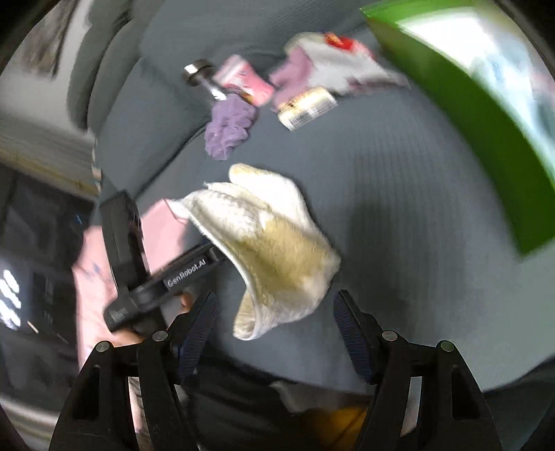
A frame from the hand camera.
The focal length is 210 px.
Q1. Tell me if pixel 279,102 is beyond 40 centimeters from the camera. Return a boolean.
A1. False

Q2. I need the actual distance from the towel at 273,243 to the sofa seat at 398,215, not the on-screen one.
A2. ~9.9 centimeters.

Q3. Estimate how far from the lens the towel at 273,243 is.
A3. ~17.0 centimeters.

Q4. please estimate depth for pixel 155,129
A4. ~50.4 centimeters.

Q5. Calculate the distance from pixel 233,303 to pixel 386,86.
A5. ~30.3 centimeters.

